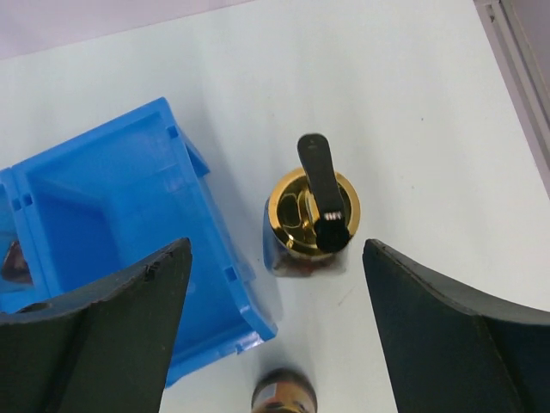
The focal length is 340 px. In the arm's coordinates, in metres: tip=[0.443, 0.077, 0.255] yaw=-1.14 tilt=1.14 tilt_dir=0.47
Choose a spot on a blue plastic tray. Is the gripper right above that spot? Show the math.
Blue plastic tray: pixel (101, 200)
Spot straight below the gripper: (276, 246)
Offset right in the picture: about -0.227 m
Offset up in the picture: about 0.087 m
Picture right, in the arm's axes = (cos(yaw), sin(yaw)) = (cos(-1.14), sin(-1.14)) = (0.418, -0.909)
Picture up, in the arm's axes = (-sin(yaw), cos(yaw)) = (0.909, 0.418)
Move = offset right * picture right + offset up * picture up = -0.227 * (0.418, -0.909) + 0.087 * (0.909, 0.418) = (-0.016, 0.243) m
Goal = tip + move = (0.443, 0.077) + (-0.016, 0.243) = (0.427, 0.320) m
Length of the move = sqrt((-0.016)^2 + 0.243^2) = 0.244 m
Lined up (within 0.02 m)? 0.244 >= 0.02, so no
